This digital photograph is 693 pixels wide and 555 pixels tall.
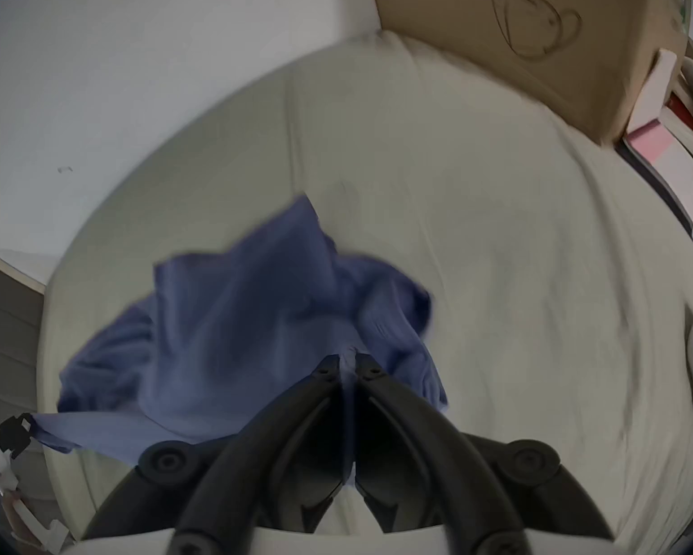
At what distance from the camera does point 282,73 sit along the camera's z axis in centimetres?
41.3

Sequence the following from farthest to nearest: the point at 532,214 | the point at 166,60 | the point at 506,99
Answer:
the point at 166,60
the point at 506,99
the point at 532,214

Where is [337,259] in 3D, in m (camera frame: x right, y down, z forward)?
(-0.007, -0.013, 0.189)

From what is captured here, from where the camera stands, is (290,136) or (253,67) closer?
(290,136)

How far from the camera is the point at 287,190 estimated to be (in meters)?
0.26

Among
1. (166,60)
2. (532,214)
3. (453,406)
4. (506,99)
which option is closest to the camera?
(453,406)

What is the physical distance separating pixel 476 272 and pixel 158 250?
375 mm

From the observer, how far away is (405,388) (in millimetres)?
82

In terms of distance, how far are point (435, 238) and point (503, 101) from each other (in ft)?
0.76

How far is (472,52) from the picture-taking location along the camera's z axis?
0.27 m

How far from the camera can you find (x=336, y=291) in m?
0.18

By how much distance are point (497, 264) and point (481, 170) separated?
97mm

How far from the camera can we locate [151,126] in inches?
16.76

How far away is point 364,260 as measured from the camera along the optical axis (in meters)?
0.19

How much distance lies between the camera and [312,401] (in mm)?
78

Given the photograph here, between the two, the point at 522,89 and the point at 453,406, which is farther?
the point at 522,89

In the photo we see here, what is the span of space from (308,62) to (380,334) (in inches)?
21.71

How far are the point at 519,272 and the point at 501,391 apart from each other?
88 millimetres

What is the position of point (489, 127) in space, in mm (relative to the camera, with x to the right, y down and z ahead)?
(160, -162, 220)

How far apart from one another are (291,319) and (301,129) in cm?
25.4

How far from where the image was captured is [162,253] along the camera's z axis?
0.28 metres

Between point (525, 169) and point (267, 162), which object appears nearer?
point (525, 169)

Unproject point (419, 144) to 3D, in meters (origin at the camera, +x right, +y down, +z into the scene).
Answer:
(0.077, -0.137, 0.234)
